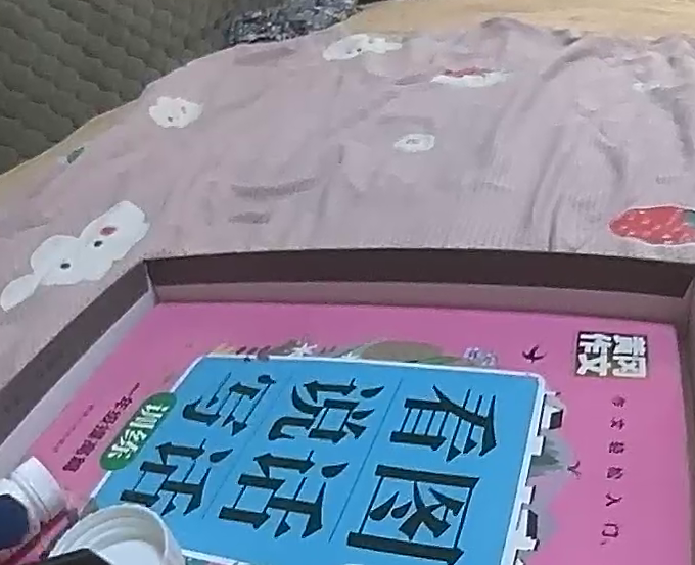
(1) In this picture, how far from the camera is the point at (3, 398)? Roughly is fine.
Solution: 27 cm
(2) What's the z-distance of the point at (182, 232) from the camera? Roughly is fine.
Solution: 46 cm
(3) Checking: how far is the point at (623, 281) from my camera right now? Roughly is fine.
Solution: 26 cm
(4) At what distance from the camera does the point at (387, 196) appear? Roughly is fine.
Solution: 44 cm
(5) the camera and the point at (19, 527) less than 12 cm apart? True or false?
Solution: false
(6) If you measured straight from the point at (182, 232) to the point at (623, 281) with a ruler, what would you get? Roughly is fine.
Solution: 32 cm
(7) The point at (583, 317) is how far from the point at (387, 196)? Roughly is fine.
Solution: 20 cm
